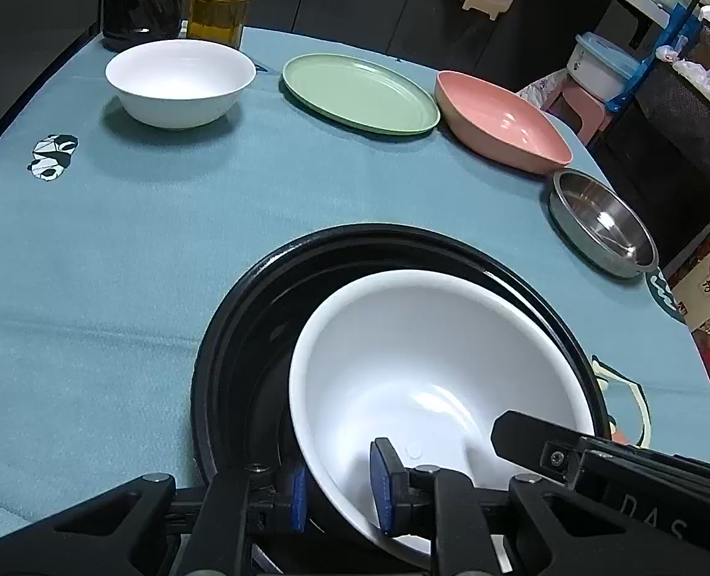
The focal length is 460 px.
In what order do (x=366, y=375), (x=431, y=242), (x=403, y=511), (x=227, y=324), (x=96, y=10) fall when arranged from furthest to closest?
1. (x=96, y=10)
2. (x=431, y=242)
3. (x=366, y=375)
4. (x=227, y=324)
5. (x=403, y=511)

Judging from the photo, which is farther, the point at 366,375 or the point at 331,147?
the point at 331,147

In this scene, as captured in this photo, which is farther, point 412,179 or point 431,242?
point 412,179

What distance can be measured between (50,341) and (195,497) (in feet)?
0.45

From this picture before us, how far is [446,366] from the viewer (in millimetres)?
189

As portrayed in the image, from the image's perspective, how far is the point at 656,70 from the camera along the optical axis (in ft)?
2.74

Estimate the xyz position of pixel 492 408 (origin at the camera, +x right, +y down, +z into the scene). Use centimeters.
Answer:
(5.9, 5.0, 18.5)

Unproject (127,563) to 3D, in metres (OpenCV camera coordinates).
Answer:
(-0.035, 0.042, 0.055)

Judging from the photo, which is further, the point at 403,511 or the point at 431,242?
the point at 431,242

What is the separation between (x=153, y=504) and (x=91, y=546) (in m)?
0.02

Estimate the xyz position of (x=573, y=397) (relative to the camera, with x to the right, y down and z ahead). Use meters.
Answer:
(0.084, 0.040, 0.159)

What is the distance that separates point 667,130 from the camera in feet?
2.60

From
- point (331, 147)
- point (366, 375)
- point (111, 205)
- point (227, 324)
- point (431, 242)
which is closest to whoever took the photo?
point (227, 324)

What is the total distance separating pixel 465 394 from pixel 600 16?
6.072 ft

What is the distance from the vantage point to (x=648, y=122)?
0.88 metres

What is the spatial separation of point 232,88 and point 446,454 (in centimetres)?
28.2

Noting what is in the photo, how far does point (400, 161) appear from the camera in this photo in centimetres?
35.0

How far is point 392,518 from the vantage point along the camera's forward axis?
10.0 cm

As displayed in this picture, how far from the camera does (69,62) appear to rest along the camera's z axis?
0.33 m

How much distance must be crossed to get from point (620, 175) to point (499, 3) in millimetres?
714

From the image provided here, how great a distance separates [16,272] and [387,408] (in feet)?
0.65

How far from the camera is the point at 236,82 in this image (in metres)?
0.31

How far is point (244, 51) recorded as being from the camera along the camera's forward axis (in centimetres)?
41.1
